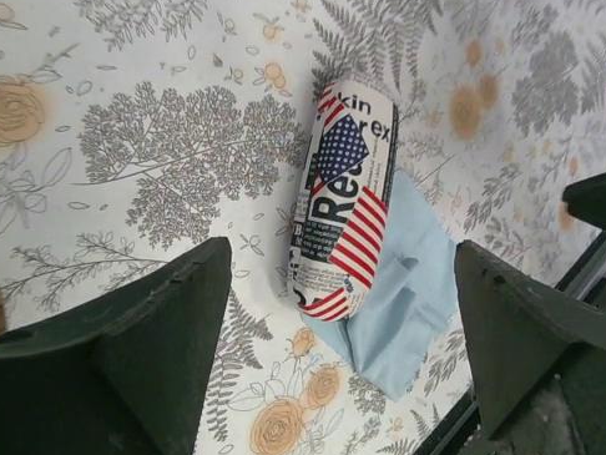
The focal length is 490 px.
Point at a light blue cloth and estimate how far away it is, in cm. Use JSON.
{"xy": [384, 340], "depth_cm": 35.5}
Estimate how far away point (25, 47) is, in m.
0.218
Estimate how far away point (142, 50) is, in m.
0.251
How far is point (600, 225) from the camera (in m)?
0.269
